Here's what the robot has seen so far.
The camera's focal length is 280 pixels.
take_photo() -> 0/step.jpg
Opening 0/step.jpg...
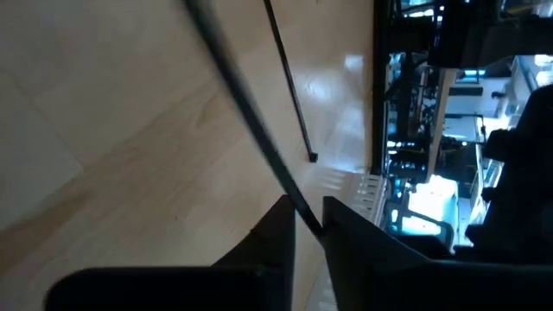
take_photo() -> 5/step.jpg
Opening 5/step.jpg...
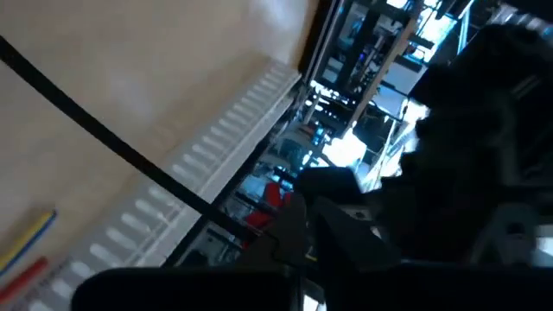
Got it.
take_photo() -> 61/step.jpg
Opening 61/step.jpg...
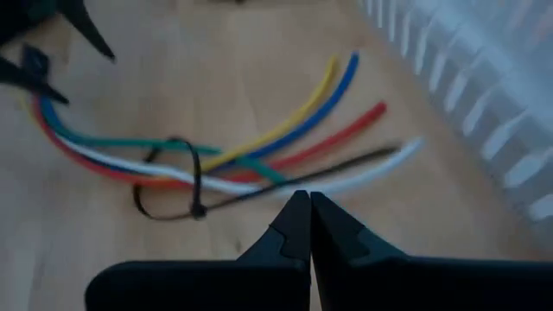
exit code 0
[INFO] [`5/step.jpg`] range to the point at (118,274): 36 mm.
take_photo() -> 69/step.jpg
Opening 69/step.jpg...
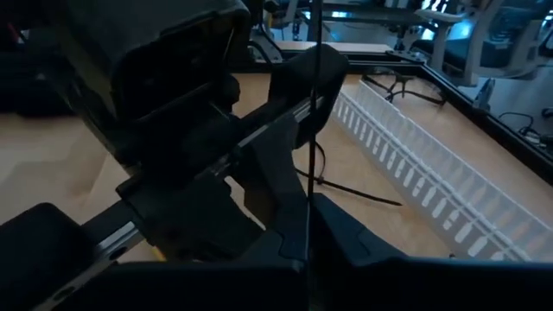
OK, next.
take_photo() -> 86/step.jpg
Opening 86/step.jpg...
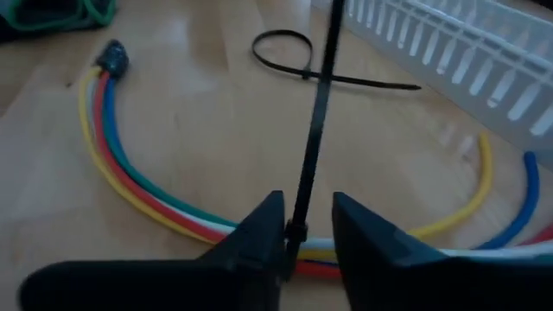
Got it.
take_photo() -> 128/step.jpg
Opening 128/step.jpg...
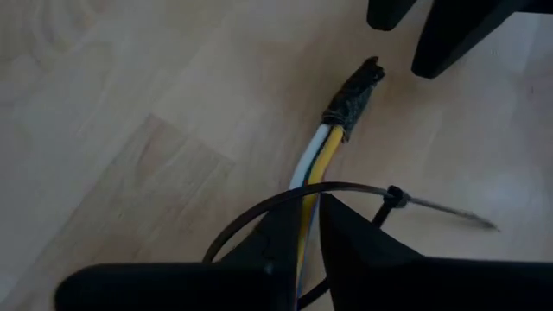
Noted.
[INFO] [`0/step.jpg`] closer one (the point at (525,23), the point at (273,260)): The point at (273,260).
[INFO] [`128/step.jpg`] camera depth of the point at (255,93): 136 mm.
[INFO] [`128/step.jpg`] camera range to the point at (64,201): 110 mm.
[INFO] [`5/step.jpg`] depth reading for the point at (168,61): 195 mm.
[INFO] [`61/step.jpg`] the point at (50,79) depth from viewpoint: 289 mm.
